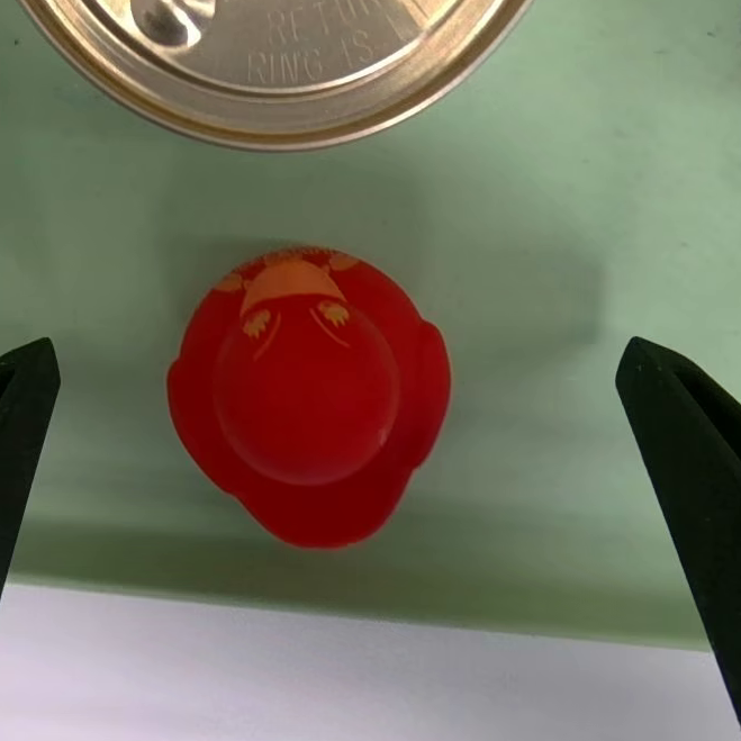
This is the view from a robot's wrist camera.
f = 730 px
true width of the red toy (meters):
0.04
the green tray distance from lens (meters):
0.12
the red toy camera range (meters):
0.09
